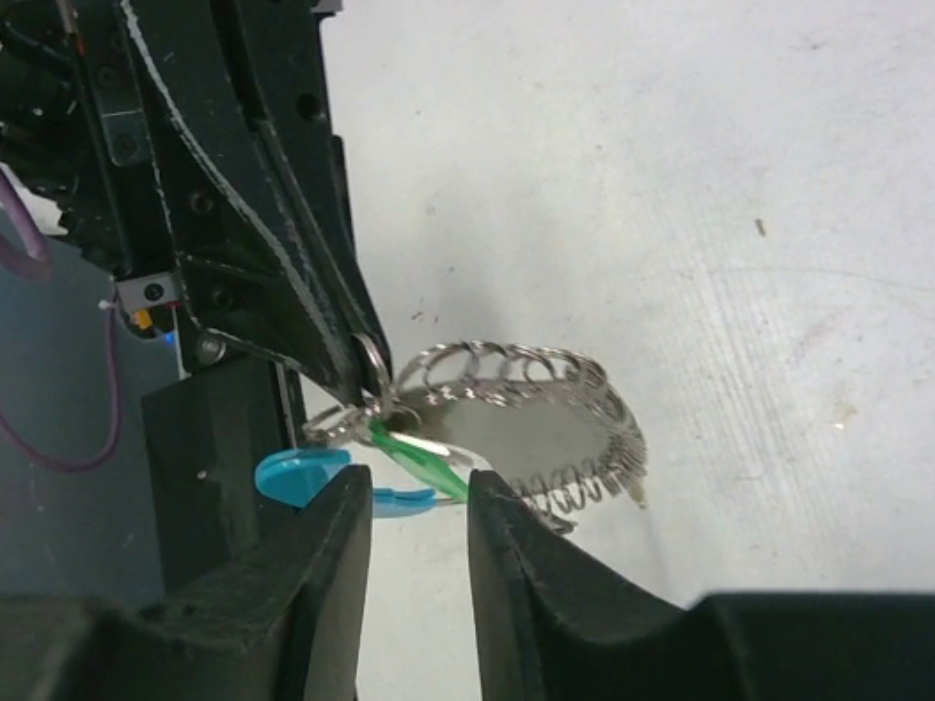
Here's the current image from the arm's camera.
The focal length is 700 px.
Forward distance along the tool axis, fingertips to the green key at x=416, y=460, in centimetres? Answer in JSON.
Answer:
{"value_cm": 1.9}
